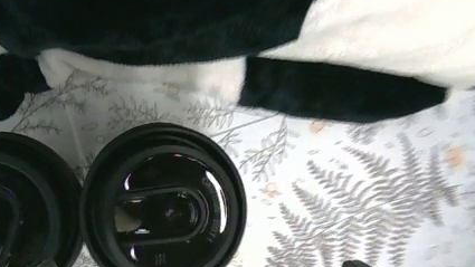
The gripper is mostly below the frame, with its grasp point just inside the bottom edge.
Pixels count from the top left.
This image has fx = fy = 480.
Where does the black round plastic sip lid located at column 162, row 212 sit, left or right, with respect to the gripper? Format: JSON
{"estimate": "left"}
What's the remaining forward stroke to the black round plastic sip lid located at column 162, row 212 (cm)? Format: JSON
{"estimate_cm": 7}
